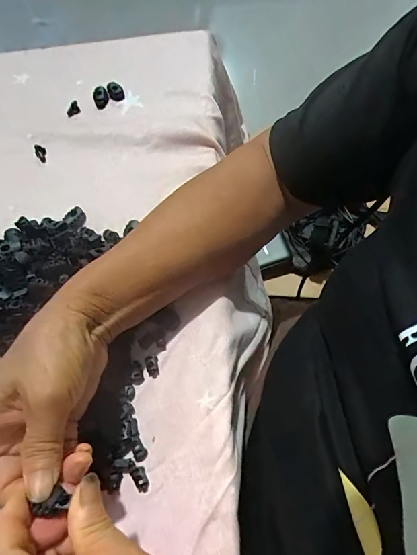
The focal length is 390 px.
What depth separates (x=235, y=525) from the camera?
27.1 cm

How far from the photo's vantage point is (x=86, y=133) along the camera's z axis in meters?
0.46

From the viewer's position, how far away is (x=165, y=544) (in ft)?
0.89

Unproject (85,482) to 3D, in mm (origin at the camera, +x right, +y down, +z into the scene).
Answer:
(-68, 115, 219)

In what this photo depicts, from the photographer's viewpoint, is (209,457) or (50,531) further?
(209,457)

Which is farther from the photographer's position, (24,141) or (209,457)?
(24,141)

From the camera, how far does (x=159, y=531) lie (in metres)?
0.28

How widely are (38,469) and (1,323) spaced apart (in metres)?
0.16

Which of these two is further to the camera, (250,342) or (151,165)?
(151,165)

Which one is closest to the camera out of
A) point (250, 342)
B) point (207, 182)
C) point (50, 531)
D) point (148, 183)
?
point (50, 531)

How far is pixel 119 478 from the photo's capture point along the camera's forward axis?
0.967 ft

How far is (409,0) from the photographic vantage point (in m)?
1.88

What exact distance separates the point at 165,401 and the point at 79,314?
103 millimetres

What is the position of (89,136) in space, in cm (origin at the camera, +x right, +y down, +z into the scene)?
(-13.2, -15.8, 45.2)

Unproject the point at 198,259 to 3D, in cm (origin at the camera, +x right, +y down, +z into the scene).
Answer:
(-0.8, -1.5, 31.4)

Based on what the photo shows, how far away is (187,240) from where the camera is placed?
309 millimetres

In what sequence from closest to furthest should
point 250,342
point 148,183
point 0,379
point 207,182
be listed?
point 0,379
point 207,182
point 250,342
point 148,183

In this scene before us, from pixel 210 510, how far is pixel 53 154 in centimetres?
38.7

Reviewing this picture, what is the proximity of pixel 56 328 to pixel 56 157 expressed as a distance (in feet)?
0.84

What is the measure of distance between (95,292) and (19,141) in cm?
27.5

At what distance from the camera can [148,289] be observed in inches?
11.83

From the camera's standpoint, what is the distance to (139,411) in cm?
31.4

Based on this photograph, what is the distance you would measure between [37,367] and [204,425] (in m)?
0.13
